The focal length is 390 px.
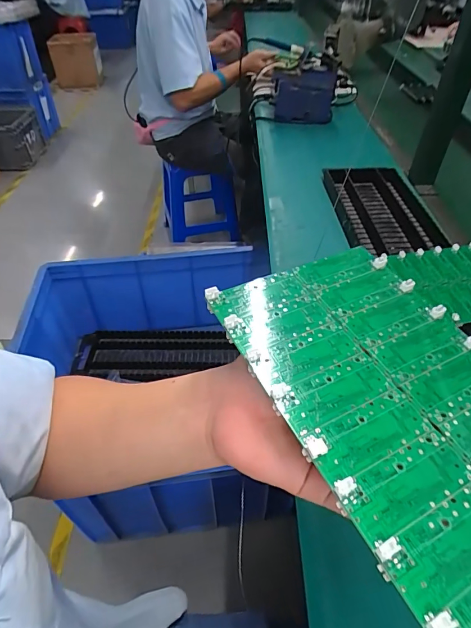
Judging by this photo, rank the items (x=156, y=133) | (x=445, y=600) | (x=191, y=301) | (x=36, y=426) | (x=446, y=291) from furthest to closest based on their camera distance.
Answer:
1. (x=156, y=133)
2. (x=191, y=301)
3. (x=446, y=291)
4. (x=36, y=426)
5. (x=445, y=600)

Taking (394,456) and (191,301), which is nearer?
(394,456)

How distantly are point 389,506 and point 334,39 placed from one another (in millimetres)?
1343

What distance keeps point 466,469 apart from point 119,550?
1058 millimetres

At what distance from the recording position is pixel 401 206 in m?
0.770

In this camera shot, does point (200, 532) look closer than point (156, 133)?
Yes

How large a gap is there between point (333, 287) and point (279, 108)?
86.0 centimetres

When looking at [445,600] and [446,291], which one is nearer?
[445,600]

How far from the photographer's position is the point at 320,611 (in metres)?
0.302

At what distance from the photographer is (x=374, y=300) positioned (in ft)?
0.863

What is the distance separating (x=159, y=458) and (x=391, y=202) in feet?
2.271

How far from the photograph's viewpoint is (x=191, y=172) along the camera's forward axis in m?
1.562

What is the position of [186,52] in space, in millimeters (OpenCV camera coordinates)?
(-160, -861, 1277)

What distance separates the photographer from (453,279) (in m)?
0.512

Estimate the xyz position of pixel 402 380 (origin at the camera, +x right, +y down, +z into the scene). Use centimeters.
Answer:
(9.5, 3.8, 22.0)

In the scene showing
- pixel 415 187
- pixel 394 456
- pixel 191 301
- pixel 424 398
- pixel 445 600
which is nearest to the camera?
pixel 445 600

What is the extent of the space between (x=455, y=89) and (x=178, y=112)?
1.057 meters

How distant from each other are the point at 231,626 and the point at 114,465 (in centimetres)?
29.4

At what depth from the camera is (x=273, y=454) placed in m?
0.225

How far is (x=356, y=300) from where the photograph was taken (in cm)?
26.3

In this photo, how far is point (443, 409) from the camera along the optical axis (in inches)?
8.27

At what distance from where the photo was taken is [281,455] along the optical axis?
0.225 metres

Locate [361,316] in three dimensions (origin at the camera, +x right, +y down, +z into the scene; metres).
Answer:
(0.082, 0.002, 0.253)
